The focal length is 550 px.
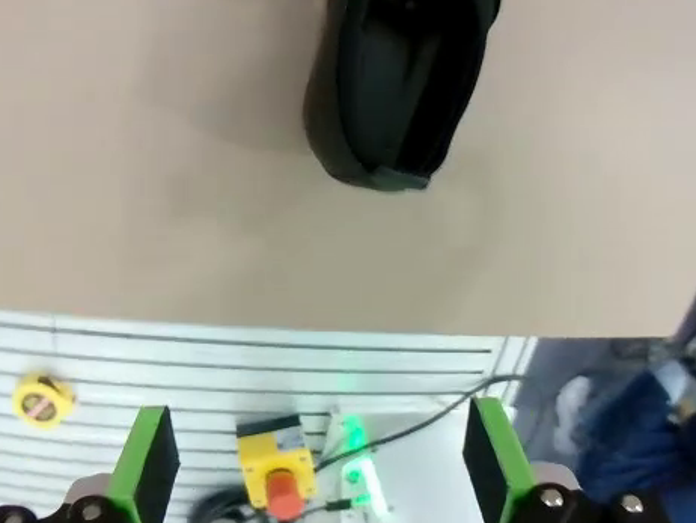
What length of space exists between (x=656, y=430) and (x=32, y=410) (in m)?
1.61

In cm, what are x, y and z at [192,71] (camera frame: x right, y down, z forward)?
(-8.5, -10.4, 28.0)

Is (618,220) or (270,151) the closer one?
(270,151)

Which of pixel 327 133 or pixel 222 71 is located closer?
pixel 327 133

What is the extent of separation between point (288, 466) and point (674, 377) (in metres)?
1.39

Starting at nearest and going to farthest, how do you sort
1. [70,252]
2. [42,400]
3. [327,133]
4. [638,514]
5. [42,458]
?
1. [638,514]
2. [327,133]
3. [70,252]
4. [42,400]
5. [42,458]

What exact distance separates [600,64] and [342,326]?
0.852ft

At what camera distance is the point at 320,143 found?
26.4cm

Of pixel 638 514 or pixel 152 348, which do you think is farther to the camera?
pixel 152 348

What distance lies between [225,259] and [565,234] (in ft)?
0.82

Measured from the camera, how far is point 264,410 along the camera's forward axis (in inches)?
22.58

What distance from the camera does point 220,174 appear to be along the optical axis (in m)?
0.31

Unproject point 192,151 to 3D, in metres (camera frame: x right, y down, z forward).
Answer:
(-0.089, -0.063, 0.300)

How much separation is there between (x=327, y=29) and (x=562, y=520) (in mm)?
209

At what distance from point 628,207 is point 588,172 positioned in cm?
5.9

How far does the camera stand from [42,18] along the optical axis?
243 millimetres

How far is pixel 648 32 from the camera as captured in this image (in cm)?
33.4

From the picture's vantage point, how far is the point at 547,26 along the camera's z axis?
316 mm

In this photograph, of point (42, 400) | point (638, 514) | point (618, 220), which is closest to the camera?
point (638, 514)

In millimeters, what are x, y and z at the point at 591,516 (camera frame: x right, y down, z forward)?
(50, 52, 96)

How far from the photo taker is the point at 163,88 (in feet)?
0.92

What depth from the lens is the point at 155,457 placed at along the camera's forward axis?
11.7 cm

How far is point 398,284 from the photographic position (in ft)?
1.23
